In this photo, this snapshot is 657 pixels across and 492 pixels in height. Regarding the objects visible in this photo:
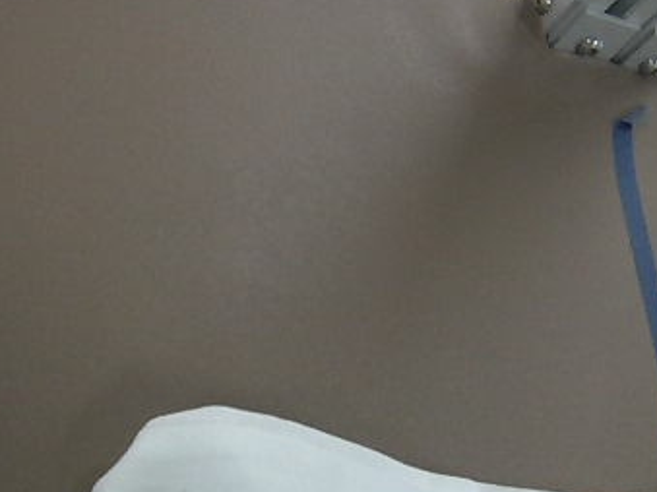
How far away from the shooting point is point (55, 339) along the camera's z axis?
23.5 centimetres

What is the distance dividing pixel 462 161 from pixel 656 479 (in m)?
0.13

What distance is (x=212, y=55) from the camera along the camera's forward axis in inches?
12.16

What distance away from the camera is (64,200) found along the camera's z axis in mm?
257

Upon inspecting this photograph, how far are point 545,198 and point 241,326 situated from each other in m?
0.14

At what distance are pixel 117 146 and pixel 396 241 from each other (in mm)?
97

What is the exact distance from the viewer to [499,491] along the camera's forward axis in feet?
0.89

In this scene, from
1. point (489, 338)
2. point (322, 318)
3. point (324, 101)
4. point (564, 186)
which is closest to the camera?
point (322, 318)

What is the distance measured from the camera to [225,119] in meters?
0.30

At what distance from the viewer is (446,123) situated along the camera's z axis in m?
0.34

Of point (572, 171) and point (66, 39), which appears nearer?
point (66, 39)

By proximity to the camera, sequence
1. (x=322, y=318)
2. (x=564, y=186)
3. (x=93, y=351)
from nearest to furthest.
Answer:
(x=93, y=351)
(x=322, y=318)
(x=564, y=186)

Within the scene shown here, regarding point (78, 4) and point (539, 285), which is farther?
point (539, 285)

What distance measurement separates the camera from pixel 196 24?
0.31 m

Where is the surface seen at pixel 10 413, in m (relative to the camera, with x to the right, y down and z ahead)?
(-0.080, 0.042, 0.221)

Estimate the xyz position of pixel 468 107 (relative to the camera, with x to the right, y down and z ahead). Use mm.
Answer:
(53, -53, 351)

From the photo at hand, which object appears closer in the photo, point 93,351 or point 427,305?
point 93,351

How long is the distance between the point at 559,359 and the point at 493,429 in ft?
0.14

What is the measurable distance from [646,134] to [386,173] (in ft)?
0.44

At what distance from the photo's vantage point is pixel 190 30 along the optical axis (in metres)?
0.31

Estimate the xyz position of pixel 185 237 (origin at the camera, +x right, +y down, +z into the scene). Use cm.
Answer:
(-4.3, -0.3, 26.9)

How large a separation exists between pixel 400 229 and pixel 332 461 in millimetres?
88

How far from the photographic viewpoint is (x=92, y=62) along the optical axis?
0.28 m
